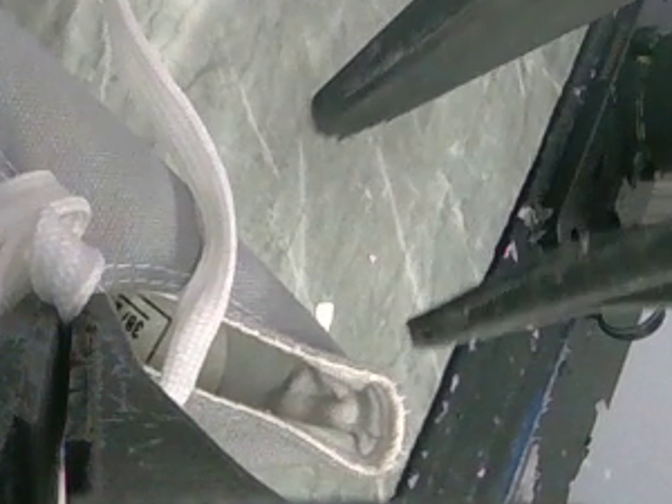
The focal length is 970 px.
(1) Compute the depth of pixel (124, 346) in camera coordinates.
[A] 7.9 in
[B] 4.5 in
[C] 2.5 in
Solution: B
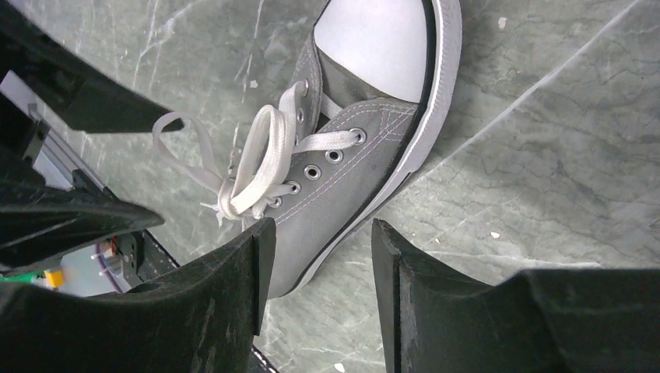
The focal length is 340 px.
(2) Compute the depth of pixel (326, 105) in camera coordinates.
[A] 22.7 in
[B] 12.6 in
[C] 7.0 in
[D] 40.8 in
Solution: C
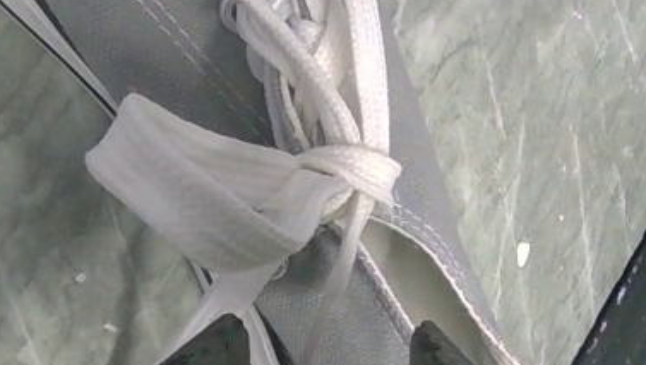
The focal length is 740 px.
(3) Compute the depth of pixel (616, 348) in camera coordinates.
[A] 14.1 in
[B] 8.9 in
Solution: A
